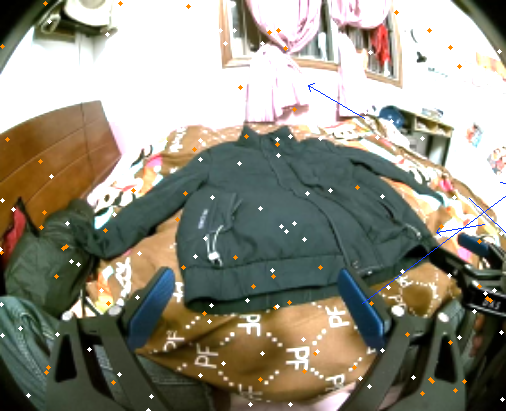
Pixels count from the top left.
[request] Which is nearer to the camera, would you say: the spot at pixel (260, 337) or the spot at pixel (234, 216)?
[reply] The spot at pixel (260, 337)
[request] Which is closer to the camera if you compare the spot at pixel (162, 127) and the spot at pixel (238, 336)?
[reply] The spot at pixel (238, 336)
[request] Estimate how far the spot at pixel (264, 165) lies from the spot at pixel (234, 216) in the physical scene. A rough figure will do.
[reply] 36 cm
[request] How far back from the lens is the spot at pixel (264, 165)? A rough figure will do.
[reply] 59 cm
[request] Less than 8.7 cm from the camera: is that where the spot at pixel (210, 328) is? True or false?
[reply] False
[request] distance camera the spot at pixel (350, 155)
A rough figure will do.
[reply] 58 cm
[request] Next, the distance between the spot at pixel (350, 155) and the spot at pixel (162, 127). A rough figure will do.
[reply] 117 cm
